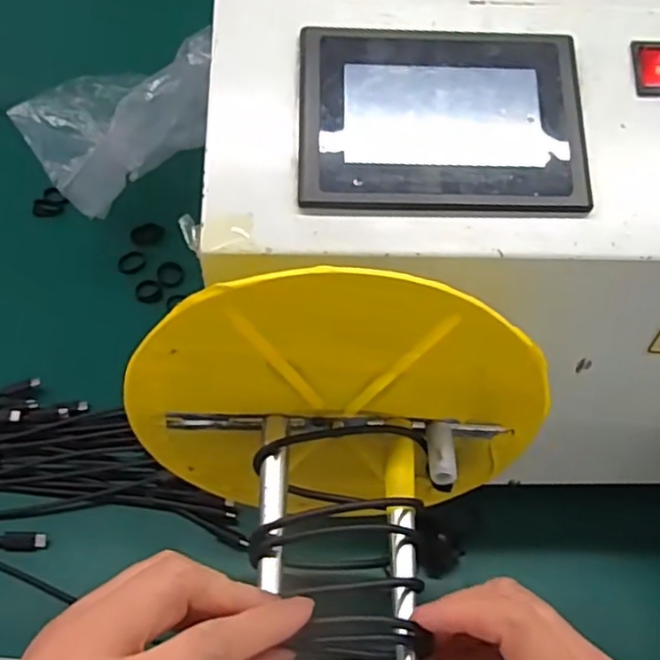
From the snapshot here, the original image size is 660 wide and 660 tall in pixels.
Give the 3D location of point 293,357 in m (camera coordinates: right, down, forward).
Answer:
(-0.016, 0.012, 0.277)

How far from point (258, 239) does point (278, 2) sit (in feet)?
0.43

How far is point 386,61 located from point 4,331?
43.24 inches

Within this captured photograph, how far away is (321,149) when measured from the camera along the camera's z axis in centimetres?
30.2

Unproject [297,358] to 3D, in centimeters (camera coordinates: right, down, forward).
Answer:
(-1.4, 1.3, 27.8)

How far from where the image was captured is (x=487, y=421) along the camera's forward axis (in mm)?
306

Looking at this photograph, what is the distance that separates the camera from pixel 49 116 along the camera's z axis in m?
0.74

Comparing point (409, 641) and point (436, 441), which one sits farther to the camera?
point (436, 441)

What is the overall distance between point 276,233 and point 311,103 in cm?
6.9

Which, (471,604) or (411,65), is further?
(411,65)

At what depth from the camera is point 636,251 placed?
29.5cm

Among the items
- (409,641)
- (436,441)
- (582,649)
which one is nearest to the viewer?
(582,649)

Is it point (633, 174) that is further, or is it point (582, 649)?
point (633, 174)

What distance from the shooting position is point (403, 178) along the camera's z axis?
0.973 feet

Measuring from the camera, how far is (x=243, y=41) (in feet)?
1.06

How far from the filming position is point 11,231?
3.798ft

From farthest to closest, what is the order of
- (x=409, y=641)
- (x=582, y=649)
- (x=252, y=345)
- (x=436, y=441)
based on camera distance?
(x=436, y=441), (x=252, y=345), (x=409, y=641), (x=582, y=649)

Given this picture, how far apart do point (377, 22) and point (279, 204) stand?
112mm

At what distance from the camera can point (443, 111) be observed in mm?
309

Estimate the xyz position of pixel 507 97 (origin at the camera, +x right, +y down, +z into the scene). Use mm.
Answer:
(88, -115, 312)

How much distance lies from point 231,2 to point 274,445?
0.23m

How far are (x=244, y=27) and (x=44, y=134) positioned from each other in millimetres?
490

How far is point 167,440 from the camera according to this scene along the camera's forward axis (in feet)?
1.04
